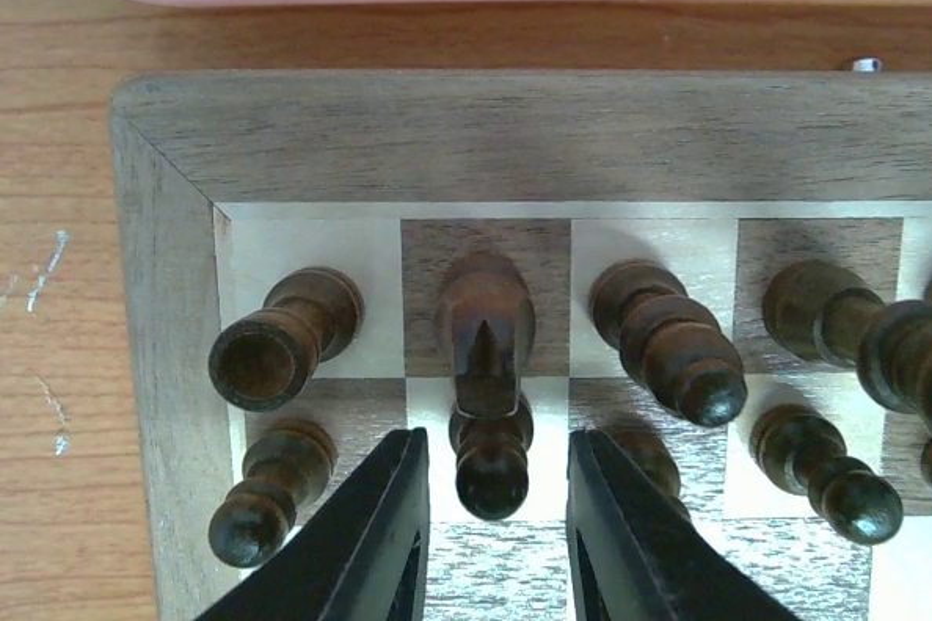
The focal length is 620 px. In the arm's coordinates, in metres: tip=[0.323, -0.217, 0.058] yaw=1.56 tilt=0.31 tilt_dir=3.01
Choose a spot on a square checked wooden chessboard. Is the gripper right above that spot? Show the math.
Square checked wooden chessboard: at (504, 570)
Going straight down, the gripper lands at: (500, 468)
Error right in the image ≈ 0.000 m
Error up in the image ≈ -0.032 m
Image right, in the arm's axes = (cos(yaw), sin(yaw)) = (cos(1.56), sin(1.56)) = (0.011, 1.000)
Image up, in the arm's axes = (-sin(yaw), cos(yaw)) = (-1.000, 0.011)
Move = error right × image right + error up × image up = 0.000 × (0.011, 1.000) + (-0.032) × (-1.000, 0.011) = (0.032, 0.000) m
Goal = tip + move = (0.323, -0.217) + (0.032, 0.000) = (0.355, -0.217) m
Length of the move = √(0.032² + 0.000²) = 0.032 m
Lined up (within 0.02 m)? 0.032 ≥ 0.02, so no
